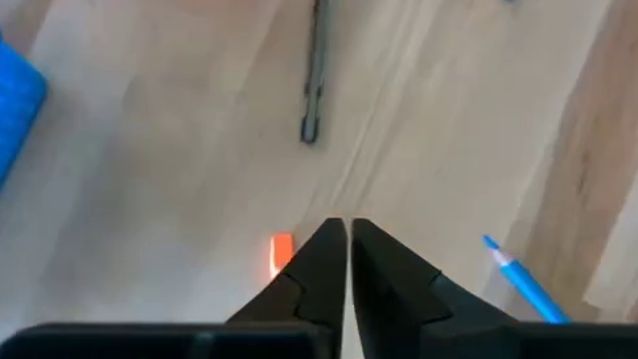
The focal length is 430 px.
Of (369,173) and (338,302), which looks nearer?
(338,302)

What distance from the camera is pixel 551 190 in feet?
0.621

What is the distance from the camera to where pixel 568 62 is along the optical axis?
0.614 feet

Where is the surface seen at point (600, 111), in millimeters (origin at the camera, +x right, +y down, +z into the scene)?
(125, -30, 189)

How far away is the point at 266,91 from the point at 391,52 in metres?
0.056

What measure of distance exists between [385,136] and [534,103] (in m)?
0.068

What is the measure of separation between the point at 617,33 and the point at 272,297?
0.204m

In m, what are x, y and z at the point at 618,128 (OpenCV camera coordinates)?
(0.134, -0.023, 0.190)

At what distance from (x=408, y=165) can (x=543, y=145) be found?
6.1cm

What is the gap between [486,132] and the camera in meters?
0.186

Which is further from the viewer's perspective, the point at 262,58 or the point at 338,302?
the point at 262,58

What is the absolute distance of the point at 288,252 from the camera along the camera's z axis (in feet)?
0.592

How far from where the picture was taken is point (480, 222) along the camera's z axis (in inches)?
7.37

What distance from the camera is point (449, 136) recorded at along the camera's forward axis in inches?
7.26

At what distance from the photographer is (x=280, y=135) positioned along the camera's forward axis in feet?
0.586

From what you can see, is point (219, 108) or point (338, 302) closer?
point (338, 302)

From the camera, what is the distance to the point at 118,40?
0.563 ft
